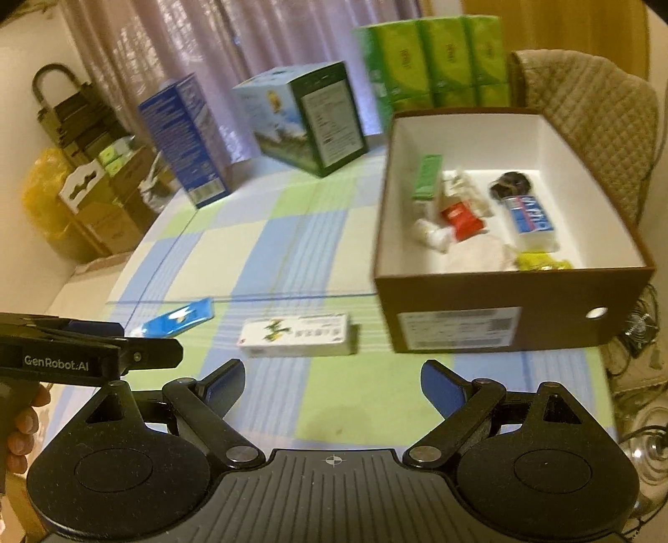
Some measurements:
Question: Which object, the spot at pixel (215, 241) or the spot at pixel (514, 284), has more distance to the camera?
Answer: spot at pixel (215, 241)

Question: How far does the spot at pixel (467, 469) sit from the spot at pixel (529, 252), in centimetres?
Answer: 36.5

Question: What depth would a depth sensor at the camera report for the spot at pixel (228, 268), in centimetres?
Answer: 48.0

Question: how far between the spot at pixel (514, 284) and the spot at pixel (228, 268)
(in centimetres)
Answer: 41.0

